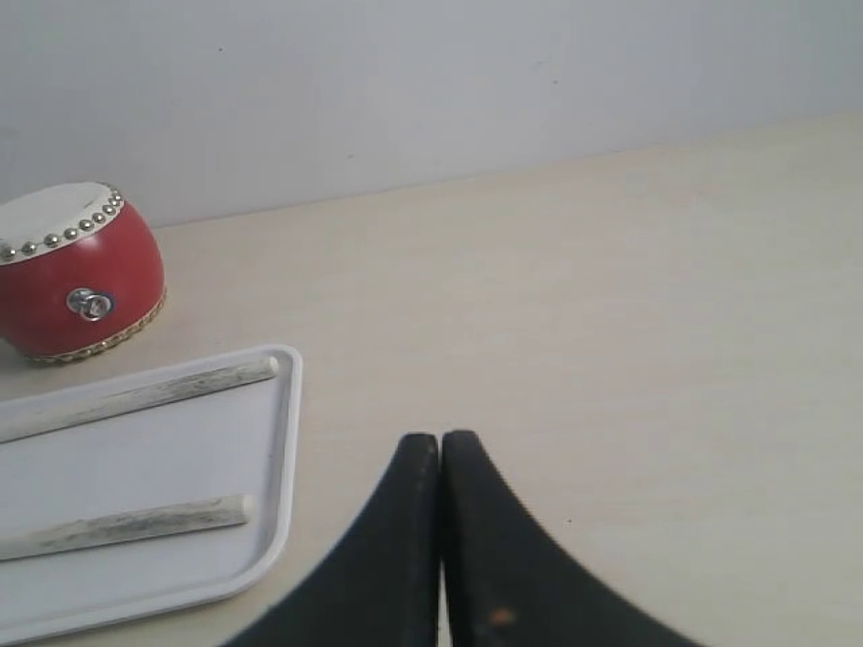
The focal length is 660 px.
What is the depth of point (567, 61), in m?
0.597
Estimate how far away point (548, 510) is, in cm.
32.3
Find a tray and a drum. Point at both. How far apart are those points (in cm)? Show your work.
Tray: at (278, 446), depth ≈ 38.9 cm
Drum: at (78, 278), depth ≈ 47.8 cm
Gap across the image ≈ 19.1 cm
Depth gap = 47.8 − 38.9 = 8.9 cm
Distance = √(gap across the image² + depth gap²) = √(19.1² + 8.9²) = 21.1 cm
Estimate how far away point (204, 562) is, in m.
0.334
